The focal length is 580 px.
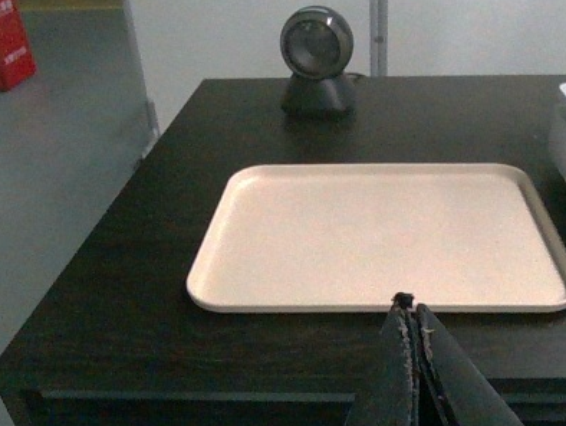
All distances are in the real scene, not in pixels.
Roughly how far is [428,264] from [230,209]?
199 mm

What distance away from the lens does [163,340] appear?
1.391 feet

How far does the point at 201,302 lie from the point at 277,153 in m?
0.267

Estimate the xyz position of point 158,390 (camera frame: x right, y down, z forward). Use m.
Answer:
(-0.082, 0.119, 0.402)

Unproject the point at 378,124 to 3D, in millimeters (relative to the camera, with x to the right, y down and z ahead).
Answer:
(119, -110, 705)

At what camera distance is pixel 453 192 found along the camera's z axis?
55.0 centimetres

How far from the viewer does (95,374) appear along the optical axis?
1.331 ft

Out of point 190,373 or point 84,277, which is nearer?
point 190,373

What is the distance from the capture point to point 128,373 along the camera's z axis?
40.2 cm

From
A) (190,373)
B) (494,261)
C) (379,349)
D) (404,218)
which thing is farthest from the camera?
(404,218)

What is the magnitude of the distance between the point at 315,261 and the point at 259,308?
74 mm

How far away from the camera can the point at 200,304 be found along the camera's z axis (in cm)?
43.8

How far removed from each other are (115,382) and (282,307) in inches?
4.80

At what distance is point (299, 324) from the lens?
1.389 feet

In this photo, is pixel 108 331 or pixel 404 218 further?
pixel 404 218

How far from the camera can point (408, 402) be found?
78mm

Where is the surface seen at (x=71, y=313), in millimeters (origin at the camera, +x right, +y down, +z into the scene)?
(-158, 75, 458)

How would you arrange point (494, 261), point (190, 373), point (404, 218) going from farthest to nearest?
point (404, 218)
point (494, 261)
point (190, 373)

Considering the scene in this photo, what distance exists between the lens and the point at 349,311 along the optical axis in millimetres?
427

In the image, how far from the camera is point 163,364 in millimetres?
404

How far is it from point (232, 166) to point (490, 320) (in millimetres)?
341

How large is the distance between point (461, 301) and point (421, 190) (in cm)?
17.2
